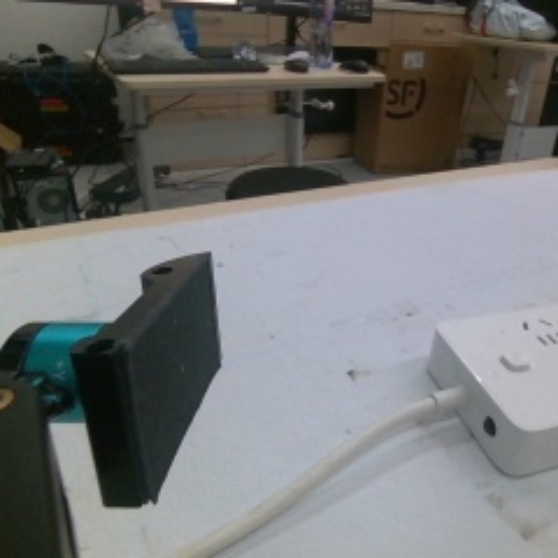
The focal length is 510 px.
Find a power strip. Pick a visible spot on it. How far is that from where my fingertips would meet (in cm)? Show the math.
Where the fingertips would meet: pixel (396, 287), depth ~ 11.2 cm
Power strip: pixel (545, 384), depth ~ 24.4 cm
Forward = object depth - fingertip depth = 24.4 - 11.2 = 13.2 cm
Right of the fingertips ~ 8.4 cm
Down from the fingertips ~ 4.9 cm
Straight-line distance = sqrt(forward**2 + right**2 + down**2) = sqrt(13.2**2 + 8.4**2 + 4.9**2) = 16.4 cm
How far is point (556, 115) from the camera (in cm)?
258.0
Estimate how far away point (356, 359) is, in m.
0.300
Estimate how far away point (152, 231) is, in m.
0.429
